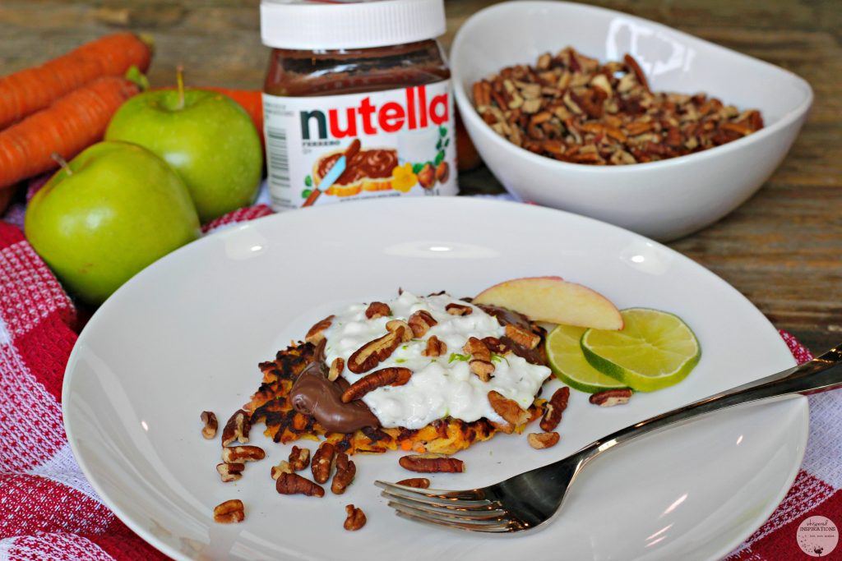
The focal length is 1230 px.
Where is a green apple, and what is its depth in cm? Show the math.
Position in the image: (108, 218)
Edge pixels: (38, 253), (181, 181)
Apparent size = sqrt((181 - 38)^2 + (253 - 181)^2) = 160 px
Actual size ≈ 7.1 cm
Distance = focal length * actual size / apparent size = 1230 * 7.1 / 160 = 54.6 cm
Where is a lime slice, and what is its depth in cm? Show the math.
Position in the image: (644, 350)
Edge pixels: (582, 349), (700, 350)
Apparent size = sqrt((700 - 582)^2 + (350 - 349)^2) = 118 px
Actual size ≈ 4.6 cm
Distance = focal length * actual size / apparent size = 1230 * 4.6 / 118 = 47.9 cm
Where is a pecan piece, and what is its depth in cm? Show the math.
Position in the image: (377, 382)
Edge pixels: (342, 394), (411, 370)
Apparent size = sqrt((411 - 342)^2 + (394 - 370)^2) = 73 px
Actual size ≈ 2.6 cm
Distance = focal length * actual size / apparent size = 1230 * 2.6 / 73 = 43.8 cm
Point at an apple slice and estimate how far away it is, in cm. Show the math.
Position in the image: (554, 302)
Edge pixels: (483, 290), (622, 317)
Apparent size = sqrt((622 - 483)^2 + (317 - 290)^2) = 142 px
Actual size ≈ 5.7 cm
Distance = focal length * actual size / apparent size = 1230 * 5.7 / 142 = 49.4 cm
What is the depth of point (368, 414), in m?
0.44
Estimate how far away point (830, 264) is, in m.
0.58
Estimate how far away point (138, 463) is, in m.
0.43
